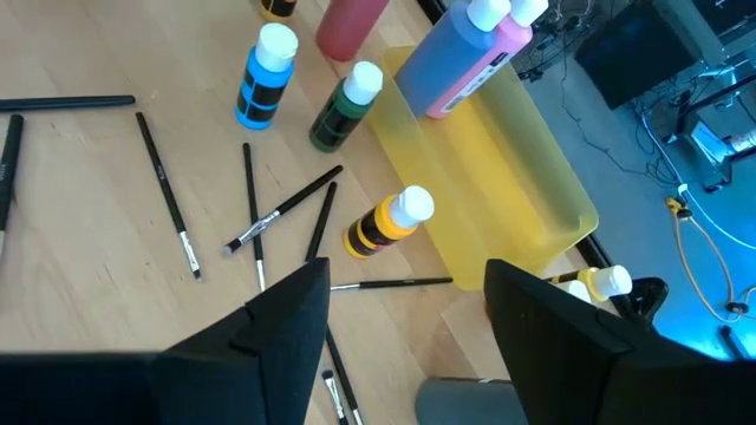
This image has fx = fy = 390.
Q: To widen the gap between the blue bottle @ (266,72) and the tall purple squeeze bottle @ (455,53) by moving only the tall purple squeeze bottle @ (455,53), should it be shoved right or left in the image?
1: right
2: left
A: 1
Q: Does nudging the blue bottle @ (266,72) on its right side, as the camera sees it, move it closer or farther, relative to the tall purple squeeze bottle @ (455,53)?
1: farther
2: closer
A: 1
